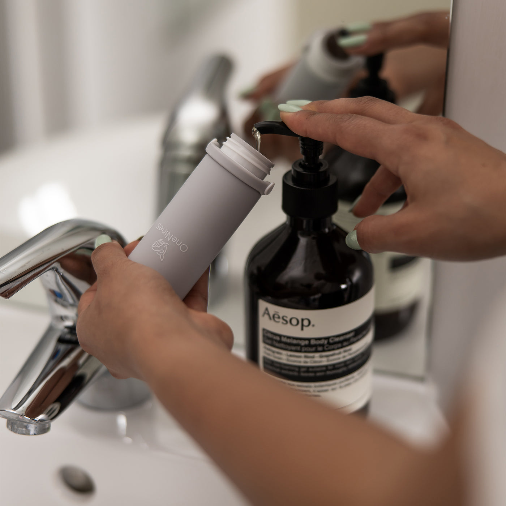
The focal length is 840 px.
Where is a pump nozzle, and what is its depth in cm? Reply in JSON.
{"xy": [305, 177], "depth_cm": 50.4}
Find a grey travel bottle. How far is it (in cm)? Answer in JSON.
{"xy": [205, 212], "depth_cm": 47.4}
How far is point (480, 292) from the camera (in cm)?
55.6
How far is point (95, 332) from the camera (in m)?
0.46
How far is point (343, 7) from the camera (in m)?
0.64
